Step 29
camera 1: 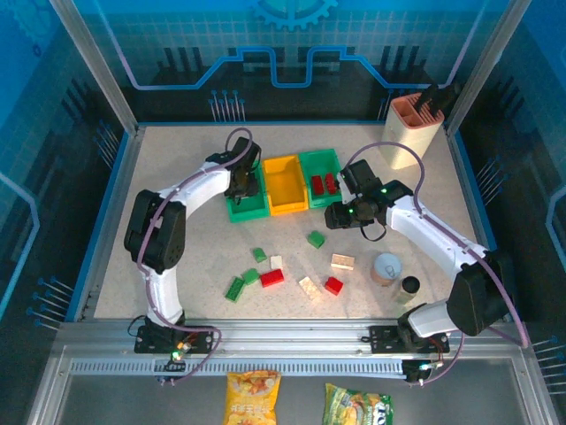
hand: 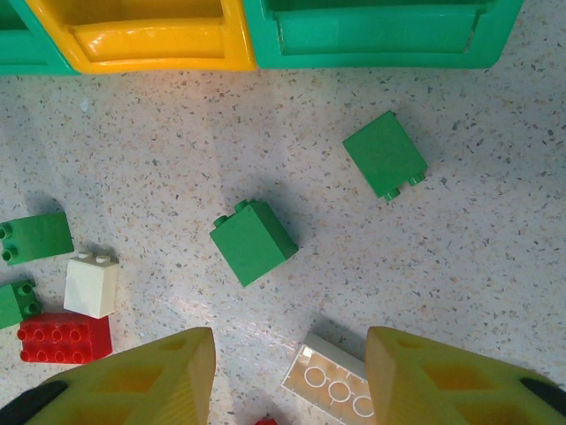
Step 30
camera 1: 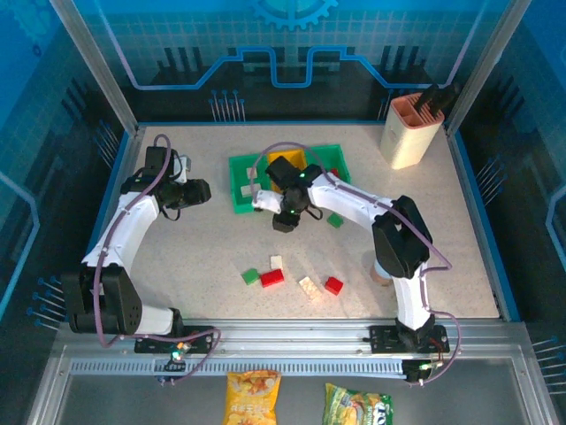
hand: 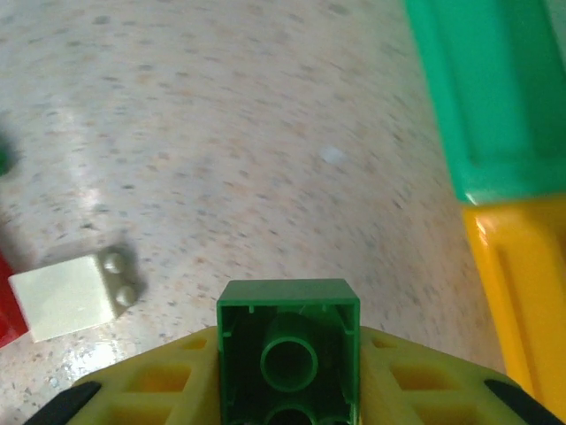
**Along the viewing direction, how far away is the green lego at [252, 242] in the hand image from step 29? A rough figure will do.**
8 inches

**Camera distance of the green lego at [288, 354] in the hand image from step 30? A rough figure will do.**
3 inches

